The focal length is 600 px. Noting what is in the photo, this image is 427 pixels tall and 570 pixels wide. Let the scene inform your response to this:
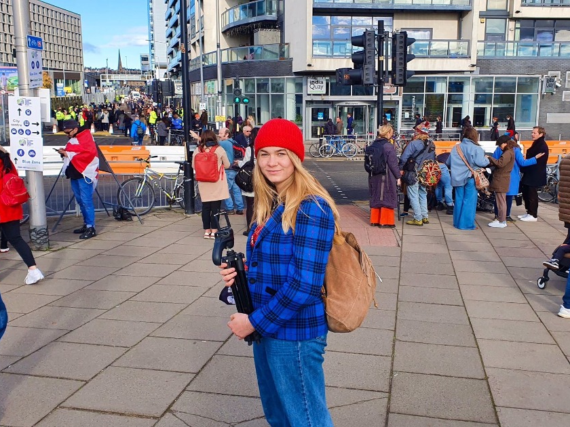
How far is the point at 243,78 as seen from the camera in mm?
35616

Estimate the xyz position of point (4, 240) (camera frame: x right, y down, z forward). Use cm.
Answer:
(-350, 34, 771)

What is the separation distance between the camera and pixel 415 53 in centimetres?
3121

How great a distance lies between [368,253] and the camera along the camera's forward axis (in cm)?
812

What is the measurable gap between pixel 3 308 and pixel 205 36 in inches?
1826

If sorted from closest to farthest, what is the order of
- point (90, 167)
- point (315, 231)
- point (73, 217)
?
point (315, 231), point (90, 167), point (73, 217)

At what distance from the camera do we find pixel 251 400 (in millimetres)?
3916

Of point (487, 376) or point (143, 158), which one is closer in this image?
point (487, 376)

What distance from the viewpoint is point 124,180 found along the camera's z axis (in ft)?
39.2

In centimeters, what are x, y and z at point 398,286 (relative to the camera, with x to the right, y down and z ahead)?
(125, 80, 660)

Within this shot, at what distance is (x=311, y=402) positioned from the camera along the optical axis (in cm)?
244

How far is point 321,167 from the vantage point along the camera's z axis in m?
21.6

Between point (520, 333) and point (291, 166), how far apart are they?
3537mm

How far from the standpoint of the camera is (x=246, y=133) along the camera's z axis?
12.5 metres

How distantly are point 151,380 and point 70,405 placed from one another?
560 mm

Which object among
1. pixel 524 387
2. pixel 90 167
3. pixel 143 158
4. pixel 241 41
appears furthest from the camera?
pixel 241 41

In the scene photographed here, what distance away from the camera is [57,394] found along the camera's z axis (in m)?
3.99

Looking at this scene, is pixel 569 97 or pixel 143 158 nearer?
pixel 143 158

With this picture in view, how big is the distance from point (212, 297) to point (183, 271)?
117cm

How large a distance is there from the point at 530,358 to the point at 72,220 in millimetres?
8118

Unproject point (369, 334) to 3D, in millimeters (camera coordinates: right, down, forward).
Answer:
(716, 1025, 5074)

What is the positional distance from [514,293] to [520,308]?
1.70 ft

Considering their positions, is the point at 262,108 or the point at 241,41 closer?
the point at 262,108
